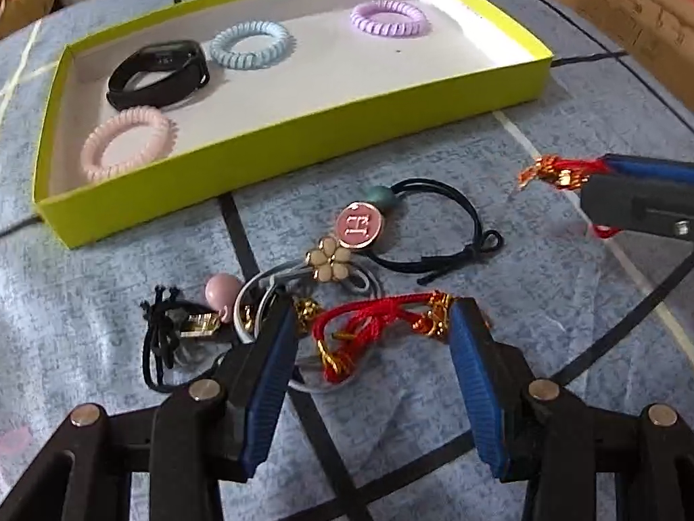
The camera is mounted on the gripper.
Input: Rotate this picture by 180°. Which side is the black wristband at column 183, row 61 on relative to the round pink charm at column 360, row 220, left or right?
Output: right
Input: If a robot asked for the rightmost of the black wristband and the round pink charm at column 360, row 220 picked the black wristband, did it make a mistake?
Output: yes
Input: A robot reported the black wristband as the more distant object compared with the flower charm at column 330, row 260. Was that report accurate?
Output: yes
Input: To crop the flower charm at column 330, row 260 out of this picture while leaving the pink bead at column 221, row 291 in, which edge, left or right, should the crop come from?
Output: right
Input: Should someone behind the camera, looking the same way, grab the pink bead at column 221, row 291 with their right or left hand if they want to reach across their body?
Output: right
